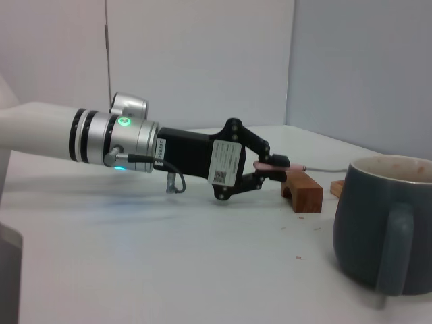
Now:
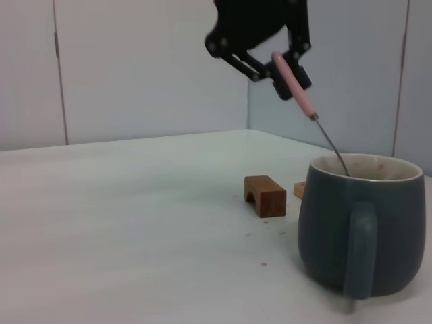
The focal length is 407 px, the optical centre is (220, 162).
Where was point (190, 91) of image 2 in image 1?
[231, 85]
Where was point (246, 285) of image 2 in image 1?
[281, 276]
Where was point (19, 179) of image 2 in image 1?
[69, 163]
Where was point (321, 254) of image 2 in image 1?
[356, 251]
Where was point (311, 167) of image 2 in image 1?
[351, 166]
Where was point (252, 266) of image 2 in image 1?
[287, 258]
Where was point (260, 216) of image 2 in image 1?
[296, 211]
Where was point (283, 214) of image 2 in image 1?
[319, 211]
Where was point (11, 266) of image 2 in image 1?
[65, 242]
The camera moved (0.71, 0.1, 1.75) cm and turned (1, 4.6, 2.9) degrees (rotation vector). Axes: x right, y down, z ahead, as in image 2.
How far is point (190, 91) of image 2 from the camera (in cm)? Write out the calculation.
Match in image 1: (231, 85)
Lens distortion: small
Without the rotation = (231, 85) rotated by (-1, -4.6, -2.9) degrees = (195, 93)
Shift in x = 195 - 190 = 5 px, too small to triangulate
Depth ~ 90.0 cm
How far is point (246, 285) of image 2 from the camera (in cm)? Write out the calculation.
Match in image 1: (281, 276)
Lens distortion: small
Without the rotation = (281, 276) rotated by (-1, -4.6, -2.9) degrees = (254, 280)
Shift in x = 254 - 246 = 8 px, too small to triangulate
Depth ~ 31.0 cm
